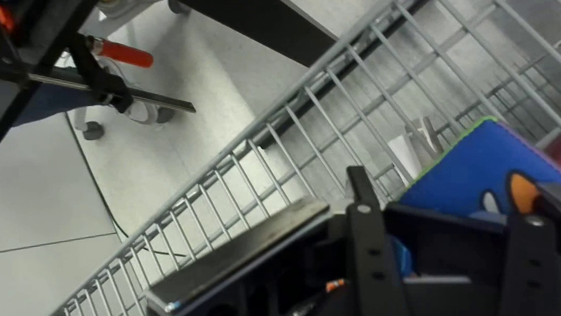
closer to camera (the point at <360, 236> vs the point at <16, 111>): The point at <360, 236>
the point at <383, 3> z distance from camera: 24.5 centimeters
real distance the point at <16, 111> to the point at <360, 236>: 42.8 centimeters
